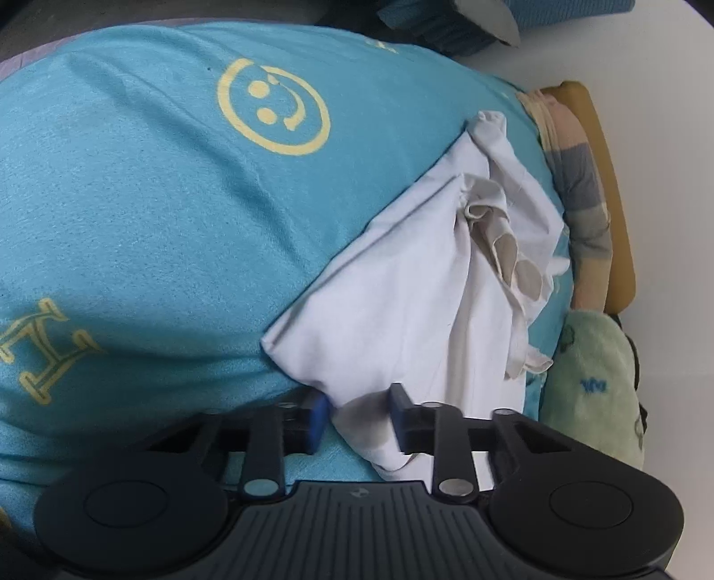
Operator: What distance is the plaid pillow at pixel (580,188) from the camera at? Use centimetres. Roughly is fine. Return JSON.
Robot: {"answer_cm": 65}
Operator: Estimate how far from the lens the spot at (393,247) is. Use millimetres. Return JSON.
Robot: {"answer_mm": 189}
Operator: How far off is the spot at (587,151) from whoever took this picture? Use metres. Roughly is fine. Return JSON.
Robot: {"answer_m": 0.63}
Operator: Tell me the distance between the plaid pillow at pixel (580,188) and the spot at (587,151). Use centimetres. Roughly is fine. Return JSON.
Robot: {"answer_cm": 11}
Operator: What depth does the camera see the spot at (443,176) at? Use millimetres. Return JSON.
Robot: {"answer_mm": 261}
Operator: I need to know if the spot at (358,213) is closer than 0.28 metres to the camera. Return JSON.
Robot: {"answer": true}
